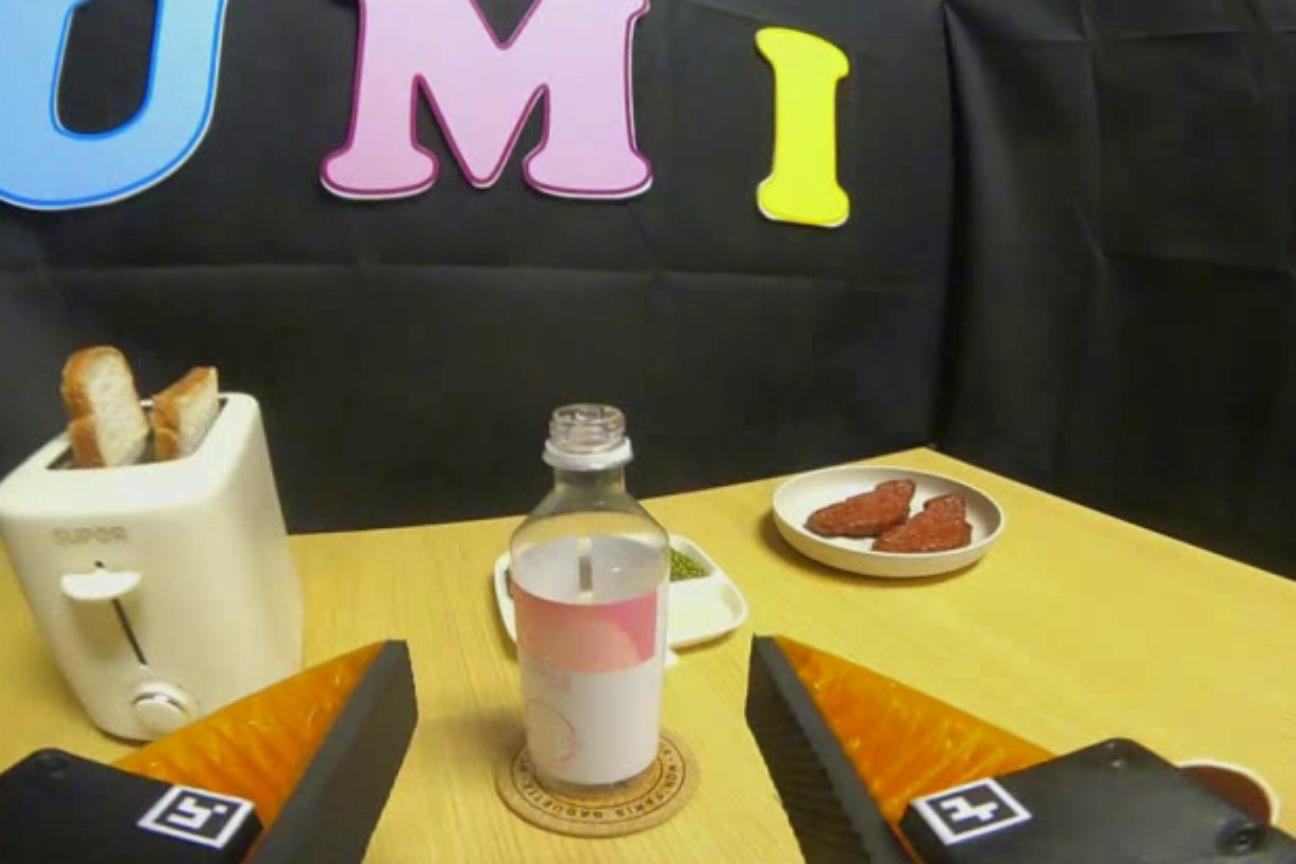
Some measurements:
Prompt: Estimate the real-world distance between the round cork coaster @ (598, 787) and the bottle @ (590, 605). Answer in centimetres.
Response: 11.6 centimetres

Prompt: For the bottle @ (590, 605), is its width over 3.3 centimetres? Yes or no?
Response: yes

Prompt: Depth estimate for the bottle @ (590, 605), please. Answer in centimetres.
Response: 20.8 centimetres

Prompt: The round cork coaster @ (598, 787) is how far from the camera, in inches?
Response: 9.3 inches

